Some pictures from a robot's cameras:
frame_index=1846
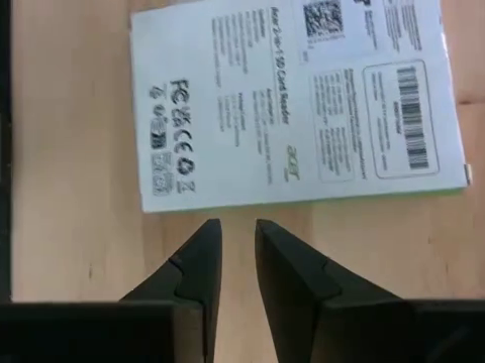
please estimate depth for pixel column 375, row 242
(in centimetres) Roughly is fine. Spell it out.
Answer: thirteen centimetres
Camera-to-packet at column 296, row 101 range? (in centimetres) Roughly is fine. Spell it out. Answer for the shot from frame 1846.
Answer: twelve centimetres
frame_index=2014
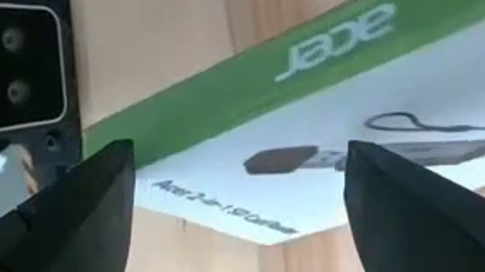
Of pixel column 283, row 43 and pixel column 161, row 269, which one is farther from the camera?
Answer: pixel column 161, row 269
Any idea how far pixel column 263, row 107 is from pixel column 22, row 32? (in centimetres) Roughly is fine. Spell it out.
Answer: twelve centimetres
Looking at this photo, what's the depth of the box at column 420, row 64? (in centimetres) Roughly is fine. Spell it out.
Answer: eight centimetres
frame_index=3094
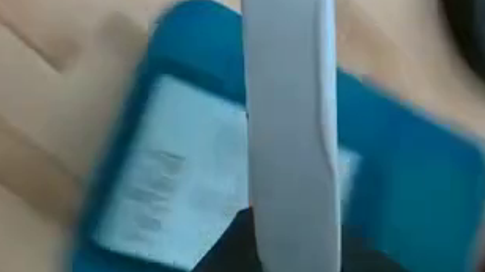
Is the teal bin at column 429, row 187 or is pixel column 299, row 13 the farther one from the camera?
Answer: the teal bin at column 429, row 187
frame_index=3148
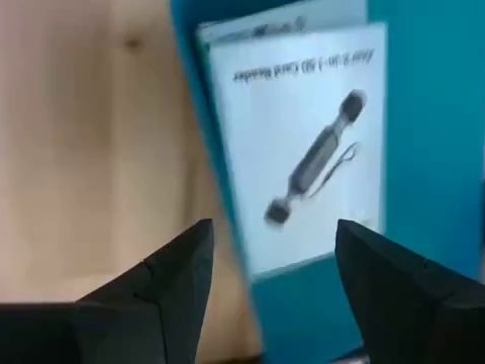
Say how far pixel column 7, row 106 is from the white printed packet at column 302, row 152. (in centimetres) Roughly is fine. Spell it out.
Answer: fourteen centimetres
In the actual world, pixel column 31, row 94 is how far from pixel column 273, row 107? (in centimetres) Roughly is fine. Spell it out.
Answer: eleven centimetres
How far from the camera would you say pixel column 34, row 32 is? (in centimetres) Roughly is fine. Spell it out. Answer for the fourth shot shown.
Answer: fourteen centimetres
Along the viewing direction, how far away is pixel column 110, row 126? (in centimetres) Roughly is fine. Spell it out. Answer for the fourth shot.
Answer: sixteen centimetres
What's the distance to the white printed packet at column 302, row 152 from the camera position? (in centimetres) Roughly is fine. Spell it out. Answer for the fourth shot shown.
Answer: seventeen centimetres
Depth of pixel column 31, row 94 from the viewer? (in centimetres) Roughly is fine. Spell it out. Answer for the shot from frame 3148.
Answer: fourteen centimetres
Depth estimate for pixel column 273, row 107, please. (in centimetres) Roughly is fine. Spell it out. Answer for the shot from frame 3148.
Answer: sixteen centimetres
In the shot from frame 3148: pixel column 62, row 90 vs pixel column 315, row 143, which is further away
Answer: pixel column 315, row 143
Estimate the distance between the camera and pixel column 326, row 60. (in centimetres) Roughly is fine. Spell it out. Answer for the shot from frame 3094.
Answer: eight centimetres
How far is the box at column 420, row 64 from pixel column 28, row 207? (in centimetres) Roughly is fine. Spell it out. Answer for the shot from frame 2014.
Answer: six centimetres
